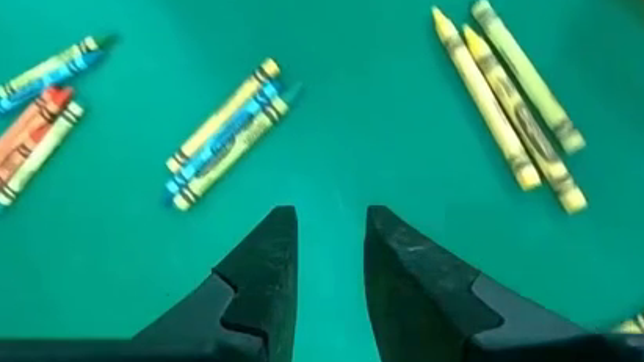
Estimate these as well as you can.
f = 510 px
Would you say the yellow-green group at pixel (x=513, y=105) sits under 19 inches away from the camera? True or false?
true

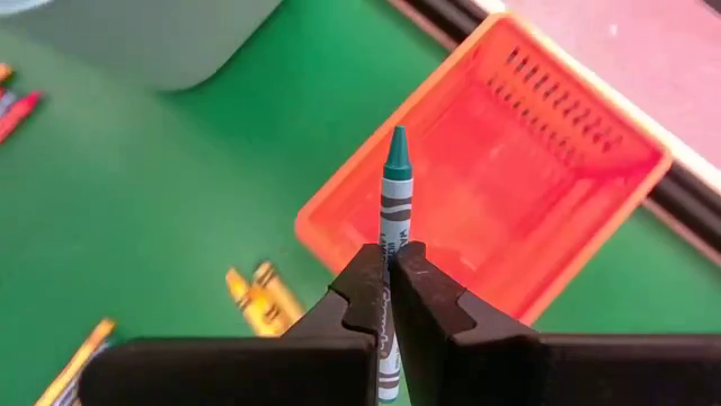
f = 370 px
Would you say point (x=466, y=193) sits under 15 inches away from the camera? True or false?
true

